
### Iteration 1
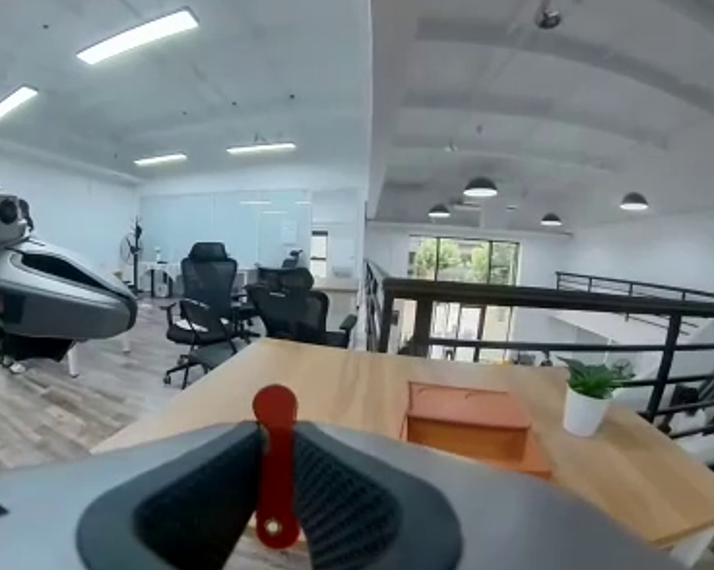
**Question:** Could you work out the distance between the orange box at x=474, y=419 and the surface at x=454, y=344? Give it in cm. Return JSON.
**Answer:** {"result_cm": 74}

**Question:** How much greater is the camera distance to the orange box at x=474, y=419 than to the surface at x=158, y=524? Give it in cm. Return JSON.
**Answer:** {"result_cm": 52}

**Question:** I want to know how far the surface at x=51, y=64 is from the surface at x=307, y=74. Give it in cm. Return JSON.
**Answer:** {"result_cm": 366}


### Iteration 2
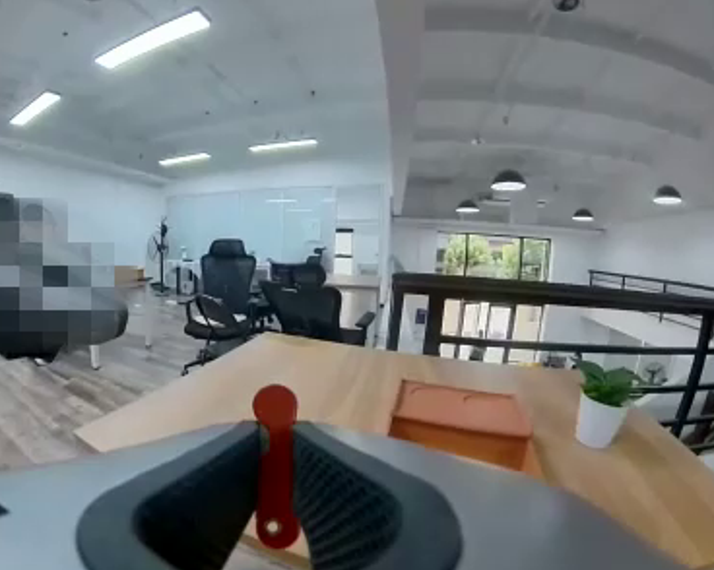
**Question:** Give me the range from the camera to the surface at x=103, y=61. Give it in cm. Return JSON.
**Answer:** {"result_cm": 160}

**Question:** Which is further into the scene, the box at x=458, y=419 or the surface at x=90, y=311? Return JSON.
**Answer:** {"result": "box at x=458, y=419"}

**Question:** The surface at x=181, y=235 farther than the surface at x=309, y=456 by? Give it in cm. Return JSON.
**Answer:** {"result_cm": 538}


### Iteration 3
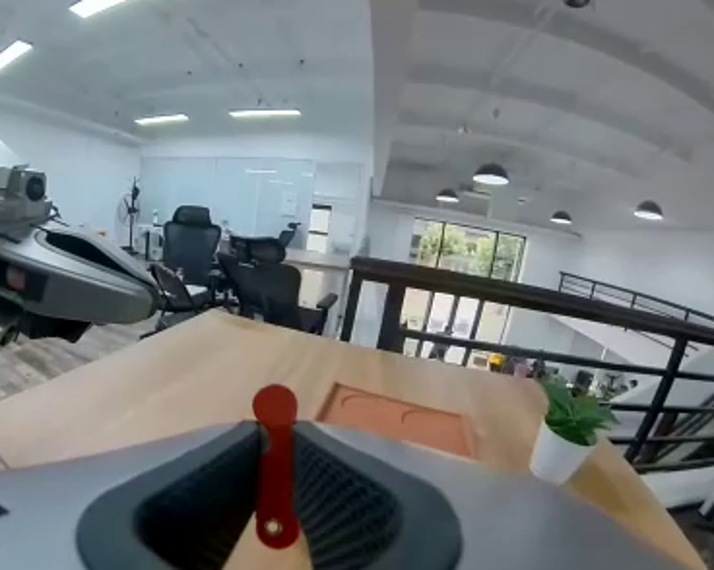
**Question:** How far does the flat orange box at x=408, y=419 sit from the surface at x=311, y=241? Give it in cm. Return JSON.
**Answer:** {"result_cm": 529}

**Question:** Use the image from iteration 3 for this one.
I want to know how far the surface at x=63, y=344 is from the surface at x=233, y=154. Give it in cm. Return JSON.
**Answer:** {"result_cm": 476}

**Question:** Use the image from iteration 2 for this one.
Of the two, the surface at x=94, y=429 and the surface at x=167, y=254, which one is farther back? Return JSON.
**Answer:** {"result": "surface at x=167, y=254"}

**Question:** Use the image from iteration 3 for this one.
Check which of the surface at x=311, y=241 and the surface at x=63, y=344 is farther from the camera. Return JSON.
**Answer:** {"result": "surface at x=311, y=241"}

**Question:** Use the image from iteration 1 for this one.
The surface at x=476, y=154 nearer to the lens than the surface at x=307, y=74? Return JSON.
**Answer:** {"result": false}

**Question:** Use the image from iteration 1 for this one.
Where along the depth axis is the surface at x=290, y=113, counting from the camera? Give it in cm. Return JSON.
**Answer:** {"result_cm": 464}

